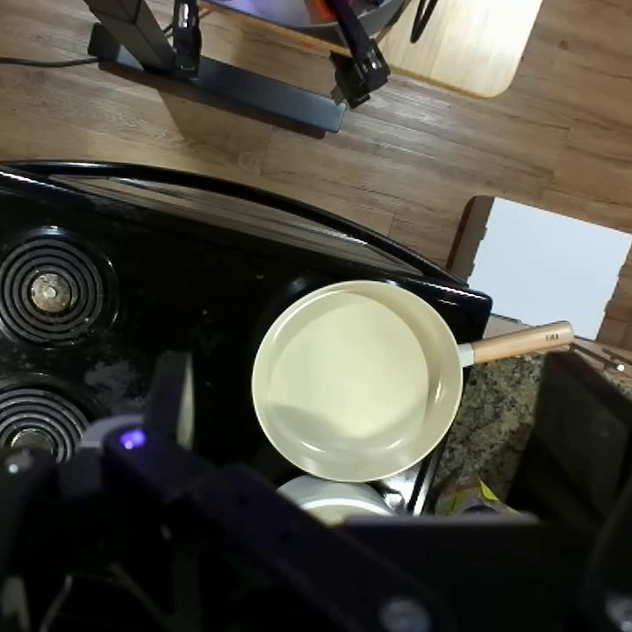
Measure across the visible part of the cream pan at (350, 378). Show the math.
Real span ≈ 22.9 cm
Opposite edges: (341, 283), (450, 422)
Apparent span = √((450 − 341)² + (422 − 283)²) = 177 px
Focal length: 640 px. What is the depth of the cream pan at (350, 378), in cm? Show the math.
Depth = focal length × real span / apparent span = 640 × 22.9 / 177 = 82.8 cm
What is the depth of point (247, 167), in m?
2.055
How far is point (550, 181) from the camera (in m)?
2.079
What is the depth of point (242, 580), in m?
0.085
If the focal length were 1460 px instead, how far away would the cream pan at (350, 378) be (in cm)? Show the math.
Depth = focal length × real span / apparent span = 1460 × 22.9 / 177 = 188.9 cm
